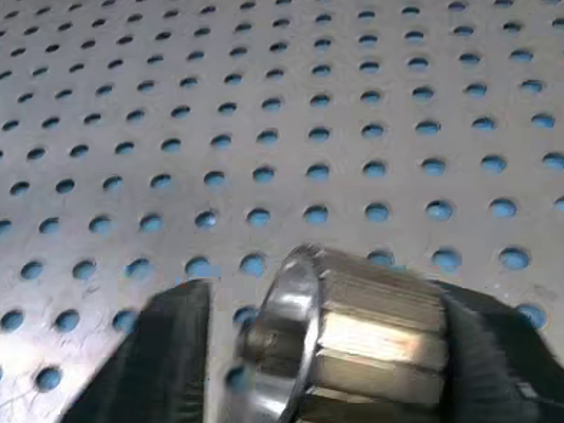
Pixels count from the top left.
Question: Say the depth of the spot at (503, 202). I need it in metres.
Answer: 0.149

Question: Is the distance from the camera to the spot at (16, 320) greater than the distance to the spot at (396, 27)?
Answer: no

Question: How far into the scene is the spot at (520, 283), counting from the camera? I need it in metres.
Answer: 0.131

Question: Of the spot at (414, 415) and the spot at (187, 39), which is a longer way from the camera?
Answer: spot at (187, 39)

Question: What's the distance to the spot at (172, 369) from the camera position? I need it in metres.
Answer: 0.073

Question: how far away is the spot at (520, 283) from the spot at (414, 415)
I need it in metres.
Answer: 0.057

